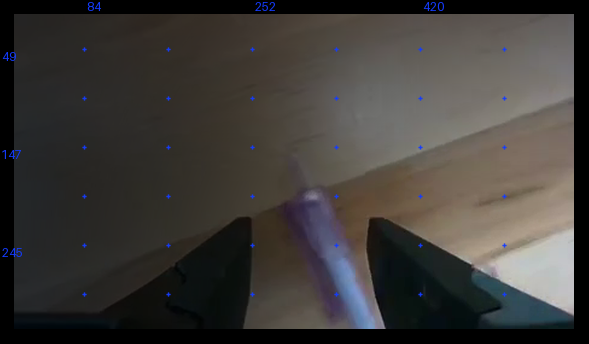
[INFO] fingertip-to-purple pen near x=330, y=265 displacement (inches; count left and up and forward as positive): -0.2, -0.6, +0.4
